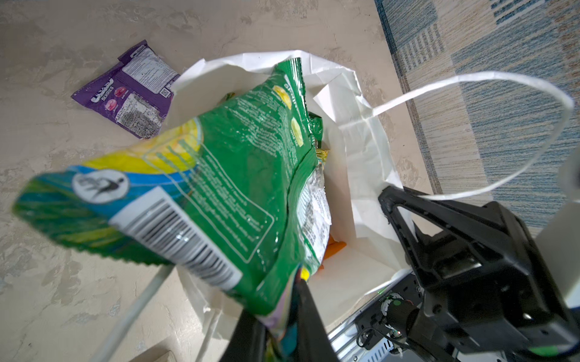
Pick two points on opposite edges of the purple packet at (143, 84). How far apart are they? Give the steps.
Physical span: about 12.2 cm
Edges: (109, 119), (165, 63)
Span in the image = sqrt((165 - 109)^2 + (119 - 63)^2) = 79 px
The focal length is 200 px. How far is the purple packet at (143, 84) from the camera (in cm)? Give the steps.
Depth = focal length * physical span / span in the image = 200 * 12.2 / 79 = 30.9 cm
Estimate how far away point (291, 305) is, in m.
0.071
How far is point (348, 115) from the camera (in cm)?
18.7
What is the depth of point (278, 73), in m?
0.134
